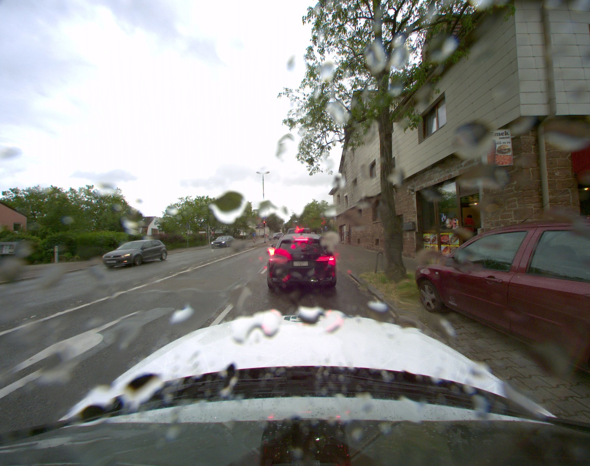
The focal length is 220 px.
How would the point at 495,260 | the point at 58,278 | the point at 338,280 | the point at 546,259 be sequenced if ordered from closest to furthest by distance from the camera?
the point at 546,259
the point at 495,260
the point at 338,280
the point at 58,278

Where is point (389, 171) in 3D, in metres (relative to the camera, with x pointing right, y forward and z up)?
(2.44, 5.97, 1.60)

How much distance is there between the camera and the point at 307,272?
5340 mm

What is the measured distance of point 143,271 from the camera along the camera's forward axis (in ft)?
32.8

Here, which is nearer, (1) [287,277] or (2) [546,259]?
(2) [546,259]

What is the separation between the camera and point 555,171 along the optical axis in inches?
209

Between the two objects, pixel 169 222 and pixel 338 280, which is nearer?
pixel 338 280

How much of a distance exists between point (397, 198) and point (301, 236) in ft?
26.4

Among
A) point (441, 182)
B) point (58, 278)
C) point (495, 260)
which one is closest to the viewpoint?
point (495, 260)

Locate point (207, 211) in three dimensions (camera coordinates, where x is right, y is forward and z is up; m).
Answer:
(-22.47, 53.84, 4.79)

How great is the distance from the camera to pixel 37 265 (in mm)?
14818

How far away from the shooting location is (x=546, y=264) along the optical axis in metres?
2.32

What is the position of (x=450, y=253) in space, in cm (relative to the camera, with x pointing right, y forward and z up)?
(230, 337, -33)

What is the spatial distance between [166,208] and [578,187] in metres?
62.2

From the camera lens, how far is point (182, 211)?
5074cm

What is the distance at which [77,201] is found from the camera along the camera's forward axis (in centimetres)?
4740

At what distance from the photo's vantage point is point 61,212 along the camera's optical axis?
34.6 meters

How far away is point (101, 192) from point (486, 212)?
219 feet

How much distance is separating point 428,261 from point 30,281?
14.6 metres

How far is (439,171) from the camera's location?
817 cm

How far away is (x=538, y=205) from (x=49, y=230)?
5069 centimetres

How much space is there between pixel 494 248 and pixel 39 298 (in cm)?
962

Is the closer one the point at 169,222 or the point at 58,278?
the point at 58,278
